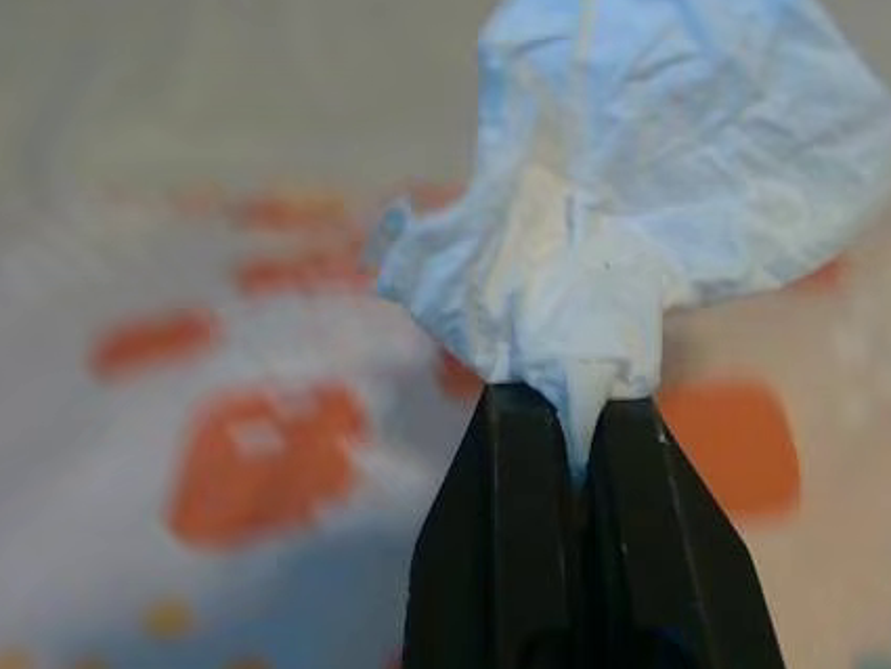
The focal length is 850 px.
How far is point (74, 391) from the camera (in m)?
0.16
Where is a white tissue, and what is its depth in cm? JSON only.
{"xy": [690, 139], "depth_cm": 12.6}
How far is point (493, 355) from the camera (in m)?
0.10
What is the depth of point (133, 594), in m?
0.13
